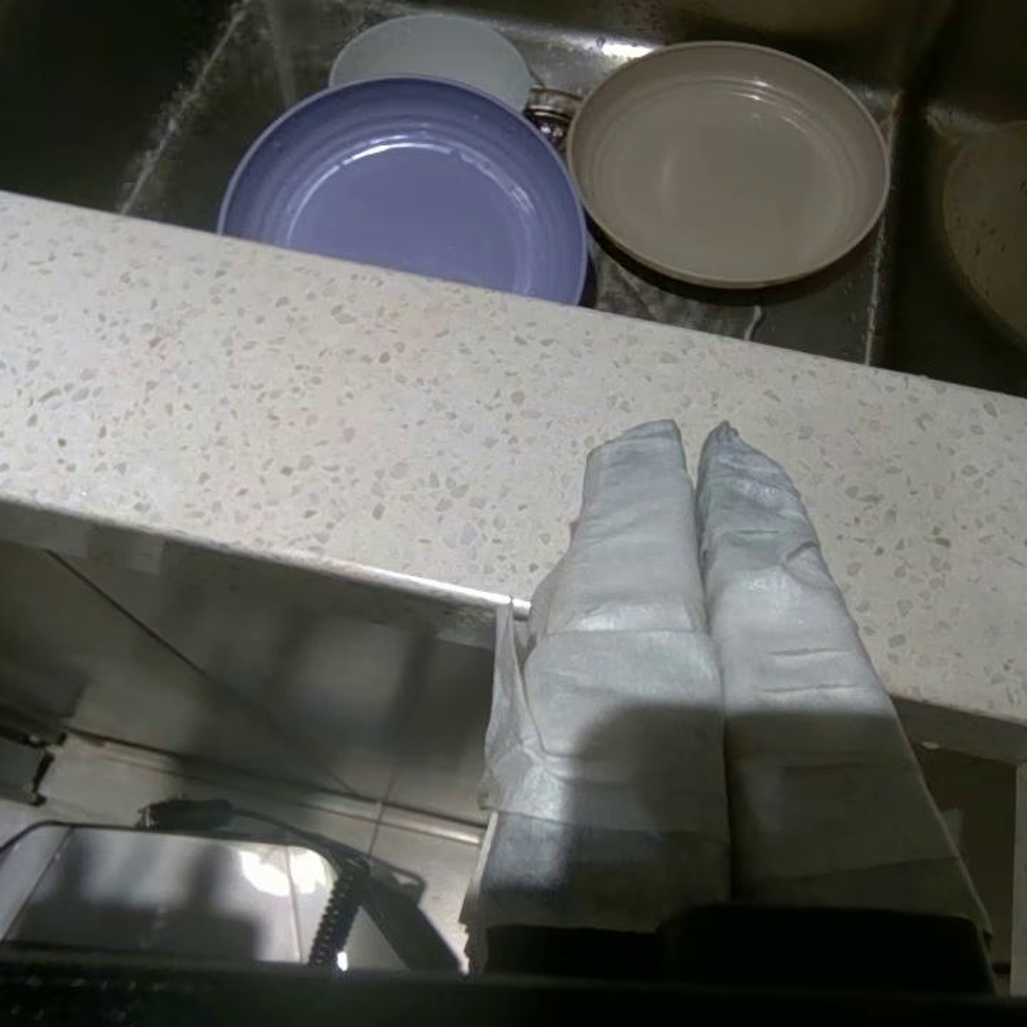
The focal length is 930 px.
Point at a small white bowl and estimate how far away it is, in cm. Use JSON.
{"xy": [457, 44], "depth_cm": 60.9}
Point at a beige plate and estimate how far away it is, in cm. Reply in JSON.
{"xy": [729, 169], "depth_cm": 58.4}
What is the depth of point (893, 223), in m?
0.57
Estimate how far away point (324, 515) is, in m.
0.25
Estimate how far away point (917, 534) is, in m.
0.25
